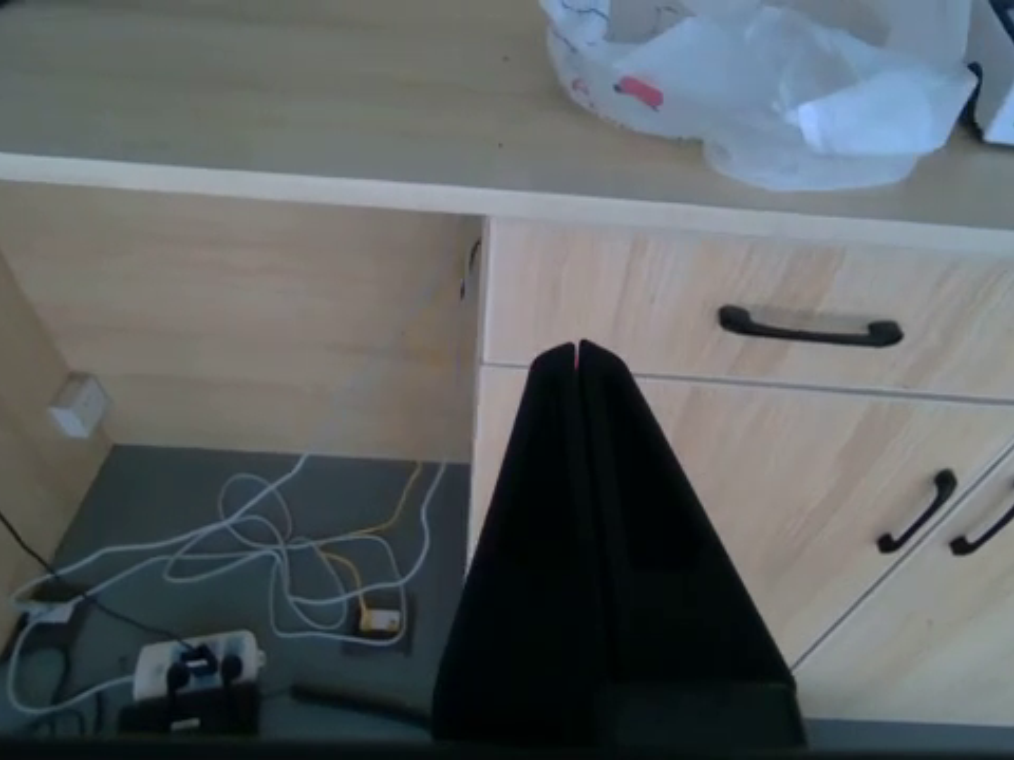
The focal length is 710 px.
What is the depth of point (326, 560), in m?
1.229
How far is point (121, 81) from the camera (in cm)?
45.7
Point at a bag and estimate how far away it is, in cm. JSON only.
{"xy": [816, 87], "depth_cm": 32.3}
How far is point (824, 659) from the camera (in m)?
0.893
